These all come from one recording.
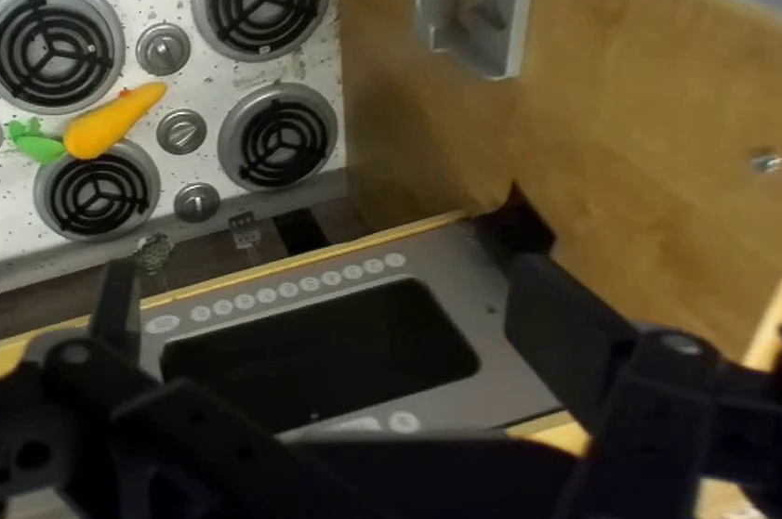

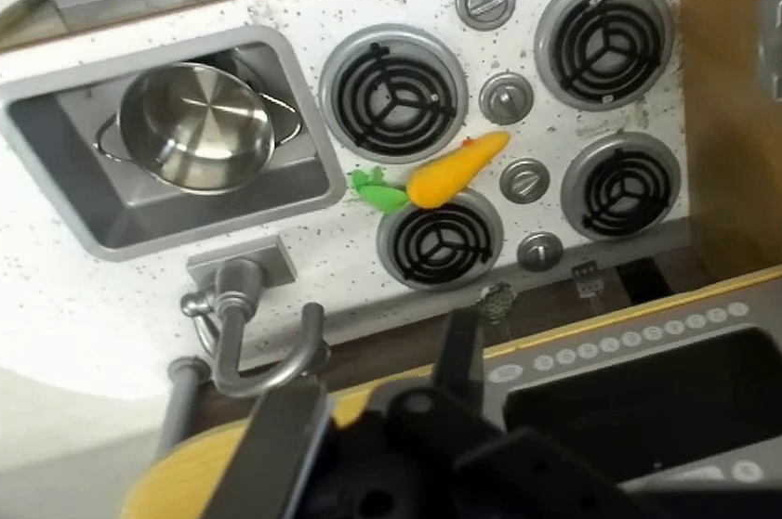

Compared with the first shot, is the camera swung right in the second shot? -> No
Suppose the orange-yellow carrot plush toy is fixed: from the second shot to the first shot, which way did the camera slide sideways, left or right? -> Right
